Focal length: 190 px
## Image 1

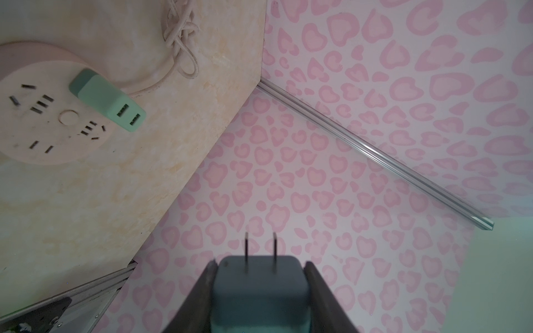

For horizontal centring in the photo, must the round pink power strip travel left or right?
Right
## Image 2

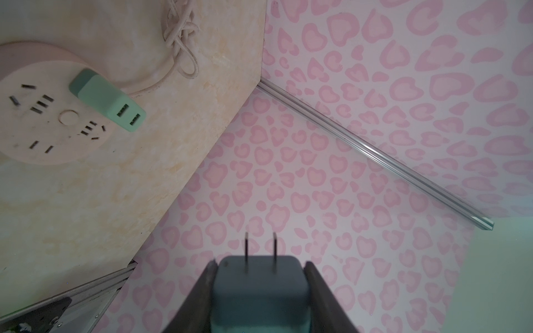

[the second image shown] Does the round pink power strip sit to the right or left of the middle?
Left
